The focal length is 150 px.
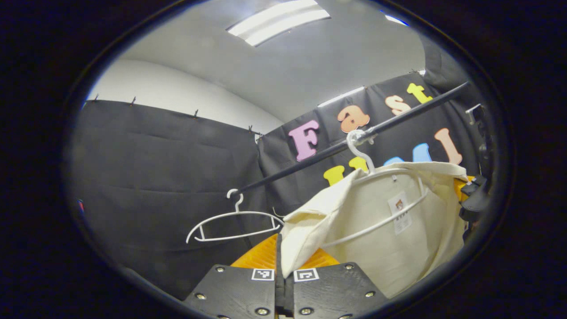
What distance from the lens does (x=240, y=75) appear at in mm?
1886

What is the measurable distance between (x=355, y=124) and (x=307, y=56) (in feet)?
5.64

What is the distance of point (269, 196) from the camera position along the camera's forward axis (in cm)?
110.0

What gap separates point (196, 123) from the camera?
3.189 ft

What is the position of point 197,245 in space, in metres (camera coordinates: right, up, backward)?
(-0.471, -0.535, -0.533)

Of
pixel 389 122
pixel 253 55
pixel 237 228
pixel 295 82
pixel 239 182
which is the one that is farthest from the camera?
pixel 295 82

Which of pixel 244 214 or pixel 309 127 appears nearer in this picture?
pixel 244 214

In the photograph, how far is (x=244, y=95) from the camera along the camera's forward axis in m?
2.35

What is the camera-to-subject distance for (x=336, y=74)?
6.363ft

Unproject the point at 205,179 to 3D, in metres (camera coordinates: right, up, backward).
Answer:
(-0.508, -0.143, -0.816)

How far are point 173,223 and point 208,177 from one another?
1.382 feet

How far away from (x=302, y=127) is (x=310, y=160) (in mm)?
952

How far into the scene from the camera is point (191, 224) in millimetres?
581

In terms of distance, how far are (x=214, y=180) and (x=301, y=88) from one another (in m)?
2.31

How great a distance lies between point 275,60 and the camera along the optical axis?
1706mm

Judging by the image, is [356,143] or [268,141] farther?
[268,141]

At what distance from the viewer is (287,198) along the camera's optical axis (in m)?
1.02
